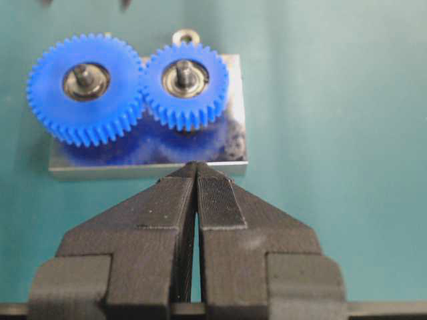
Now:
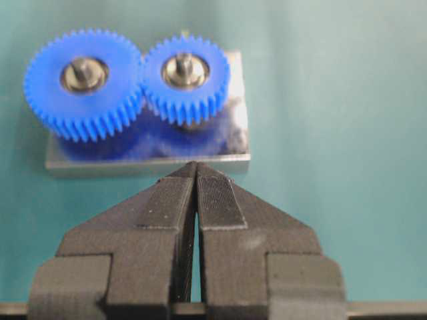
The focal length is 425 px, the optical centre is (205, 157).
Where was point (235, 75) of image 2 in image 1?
[234, 79]
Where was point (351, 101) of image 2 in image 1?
[347, 104]
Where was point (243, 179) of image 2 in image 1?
[241, 180]
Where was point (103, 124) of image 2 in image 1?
[104, 129]
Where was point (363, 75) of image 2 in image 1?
[360, 78]
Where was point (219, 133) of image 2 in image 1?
[218, 137]
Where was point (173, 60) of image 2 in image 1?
[173, 67]
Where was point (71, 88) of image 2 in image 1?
[73, 94]
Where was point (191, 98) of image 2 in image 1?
[190, 105]
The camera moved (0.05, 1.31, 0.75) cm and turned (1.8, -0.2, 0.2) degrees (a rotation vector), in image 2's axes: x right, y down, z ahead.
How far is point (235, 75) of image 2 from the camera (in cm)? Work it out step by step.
In image 1: (234, 79)
Lens distortion: small
Without the rotation = (234, 79) rotated by (-1.8, 0.2, -0.2) degrees = (235, 93)
Disparity in y = 93 − 75 = 18 px
Pixels from centre = 93 − 157 = -64 px
Depth = (focal length × move down − pixels from centre × move ahead) ÷ disparity = (425 × 1.31 − (-64) × 0.75) ÷ 18 = (556.75 − (-48)) ÷ 18 = 604.75 ÷ 18 = 33.6 cm
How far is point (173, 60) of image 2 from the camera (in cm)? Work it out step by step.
In image 1: (173, 67)
Lens distortion: small
Without the rotation = (173, 67) rotated by (-1.8, 0.2, -0.2) degrees = (174, 81)
Disparity in y = 81 − 60 = 21 px
Pixels from centre = 81 − 157 = -76 px
Depth = (focal length × move down − pixels from centre × move ahead) ÷ disparity = (425 × 1.31 − (-76) × 0.75) ÷ 21 = (556.75 − (-57)) ÷ 21 = 613.75 ÷ 21 = 29.2 cm
